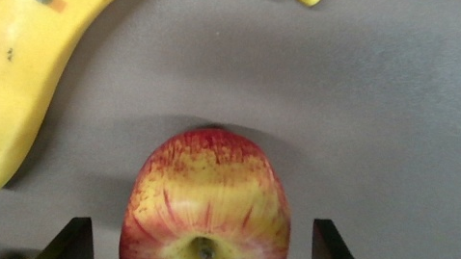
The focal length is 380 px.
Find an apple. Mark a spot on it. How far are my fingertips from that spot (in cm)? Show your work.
Where the fingertips would meet: at (202, 239), depth ~ 16.4 cm
Apple: at (204, 238), depth ~ 13.8 cm
Ahead = object depth - fingertip depth = 13.8 - 16.4 = -2.6 cm
Right of the fingertips ~ 0.3 cm
Down from the fingertips ~ -1.1 cm
Total distance = sqrt(ahead**2 + right**2 + down**2) = sqrt((-2.6)**2 + 0.3**2 + (-1.1)**2) = 2.8 cm
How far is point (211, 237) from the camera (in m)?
0.132
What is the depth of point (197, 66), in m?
0.181
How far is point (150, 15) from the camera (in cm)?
17.6
